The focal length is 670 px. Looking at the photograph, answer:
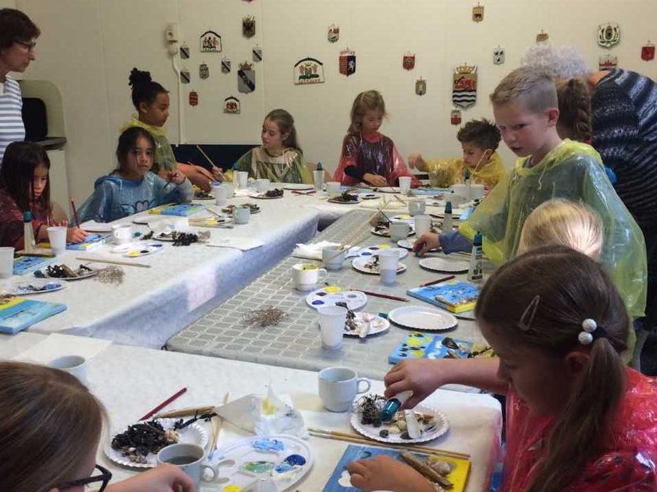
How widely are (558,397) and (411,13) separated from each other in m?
4.75

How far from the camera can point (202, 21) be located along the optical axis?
5.77m

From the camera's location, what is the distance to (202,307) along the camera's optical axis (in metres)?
2.48

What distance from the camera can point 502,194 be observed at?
2620mm

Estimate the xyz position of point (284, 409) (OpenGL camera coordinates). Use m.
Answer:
(-0.09, -0.33, -1.32)

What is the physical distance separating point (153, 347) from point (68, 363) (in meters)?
0.72

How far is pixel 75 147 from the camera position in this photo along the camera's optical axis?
6307 mm

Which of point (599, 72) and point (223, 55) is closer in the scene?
point (599, 72)

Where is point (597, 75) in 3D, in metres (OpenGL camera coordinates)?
(1.02, 0.65, -2.58)

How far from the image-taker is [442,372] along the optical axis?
1405mm

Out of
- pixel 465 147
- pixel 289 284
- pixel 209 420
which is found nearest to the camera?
pixel 209 420

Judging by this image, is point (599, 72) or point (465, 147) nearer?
point (599, 72)

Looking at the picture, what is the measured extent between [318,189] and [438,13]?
194cm

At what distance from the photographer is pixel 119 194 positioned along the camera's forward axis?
3599 mm

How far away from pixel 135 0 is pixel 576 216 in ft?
17.3

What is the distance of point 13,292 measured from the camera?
2.08 m

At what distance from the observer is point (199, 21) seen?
578 cm

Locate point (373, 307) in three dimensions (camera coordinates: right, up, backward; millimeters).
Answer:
(140, -192, -2082)

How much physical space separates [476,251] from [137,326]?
46.1 inches

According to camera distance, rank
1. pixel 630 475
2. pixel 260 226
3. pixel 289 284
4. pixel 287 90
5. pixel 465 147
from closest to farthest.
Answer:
pixel 630 475 < pixel 289 284 < pixel 260 226 < pixel 465 147 < pixel 287 90

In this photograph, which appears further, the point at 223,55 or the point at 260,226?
the point at 223,55

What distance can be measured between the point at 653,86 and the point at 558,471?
2.00 m

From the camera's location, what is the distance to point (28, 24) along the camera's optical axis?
313 cm
